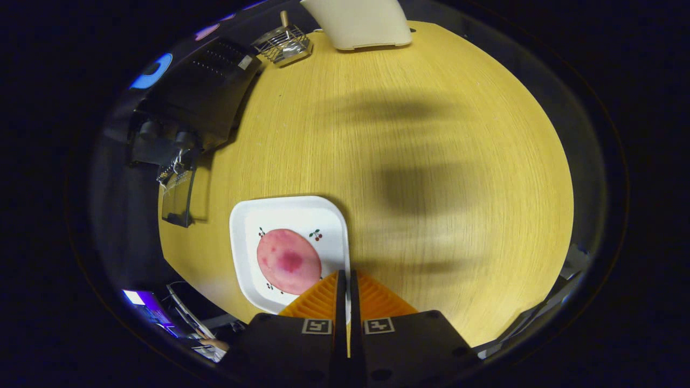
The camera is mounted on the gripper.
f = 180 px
Range to the pink food located at <288, 261>, in inches? Just the number. Answer: 6.5
Who's farther from the camera here, the white plate located at <245, 221> or the surface at <421, 168>? Answer: white plate located at <245, 221>
camera to the surface at <420, 191> distance pls
In inches, please. Just the number. Answer: 5.4
How far does the surface at <408, 105> lie from the point of view of this shot, in inches? Just the number. Answer: 5.6
Which is nearer to the camera, would you say: the surface at <471, 212> or the surface at <295, 135>? Answer: surface at <471, 212>
Please estimate how far the surface at <295, 135> lies from the white plate located at <245, 221>. In inches, please. Just the number. Answer: 5.2
